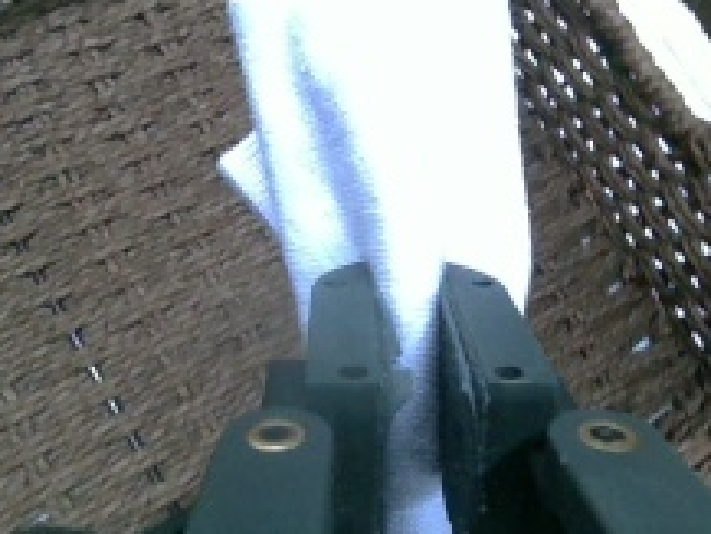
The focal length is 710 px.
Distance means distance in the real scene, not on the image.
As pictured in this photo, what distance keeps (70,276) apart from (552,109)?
7.17 inches

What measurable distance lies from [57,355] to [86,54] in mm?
106

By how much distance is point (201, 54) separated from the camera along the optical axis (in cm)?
25.9

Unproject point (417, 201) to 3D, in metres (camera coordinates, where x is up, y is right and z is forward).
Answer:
(0.010, 0.009, 0.107)

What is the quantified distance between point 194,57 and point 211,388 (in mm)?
120

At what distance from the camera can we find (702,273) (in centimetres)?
24.2

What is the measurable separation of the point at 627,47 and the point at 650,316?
0.103 metres

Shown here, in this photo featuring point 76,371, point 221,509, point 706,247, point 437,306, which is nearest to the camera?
point 221,509

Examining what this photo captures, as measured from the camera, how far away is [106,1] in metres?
0.254

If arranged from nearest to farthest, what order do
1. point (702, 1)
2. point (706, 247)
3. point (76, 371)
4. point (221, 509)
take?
1. point (221, 509)
2. point (702, 1)
3. point (76, 371)
4. point (706, 247)

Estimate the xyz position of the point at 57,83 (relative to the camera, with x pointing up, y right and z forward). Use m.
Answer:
(0.063, -0.102, 0.242)

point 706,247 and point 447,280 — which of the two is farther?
point 706,247

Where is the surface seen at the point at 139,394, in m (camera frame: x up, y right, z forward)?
(-0.040, -0.068, 0.220)

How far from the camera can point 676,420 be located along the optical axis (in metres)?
0.261

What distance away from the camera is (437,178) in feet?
0.368

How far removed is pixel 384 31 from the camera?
0.106 m

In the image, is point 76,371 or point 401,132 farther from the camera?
point 76,371

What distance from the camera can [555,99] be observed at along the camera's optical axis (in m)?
0.267

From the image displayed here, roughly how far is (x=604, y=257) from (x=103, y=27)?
0.204 m

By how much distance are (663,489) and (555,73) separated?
0.221 metres

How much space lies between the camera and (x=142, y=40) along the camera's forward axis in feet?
0.828

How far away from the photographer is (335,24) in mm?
105

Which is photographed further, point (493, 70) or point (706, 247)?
point (706, 247)
